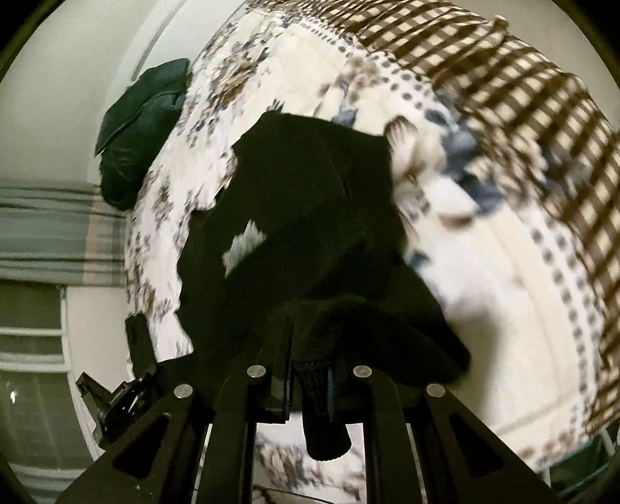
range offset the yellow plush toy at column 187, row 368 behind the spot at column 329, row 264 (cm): not found
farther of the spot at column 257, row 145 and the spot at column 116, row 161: spot at column 116, row 161
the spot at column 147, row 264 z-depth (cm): 81.4
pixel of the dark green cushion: column 140, row 131
